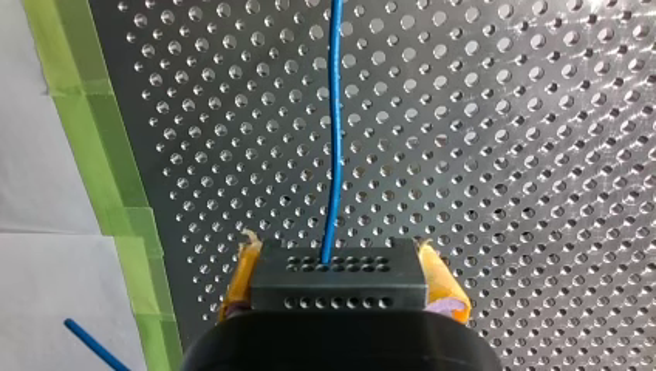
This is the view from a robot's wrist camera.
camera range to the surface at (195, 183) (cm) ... 36.6
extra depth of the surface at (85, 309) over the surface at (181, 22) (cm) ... 12.3
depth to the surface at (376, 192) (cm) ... 35.1
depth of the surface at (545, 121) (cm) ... 31.5
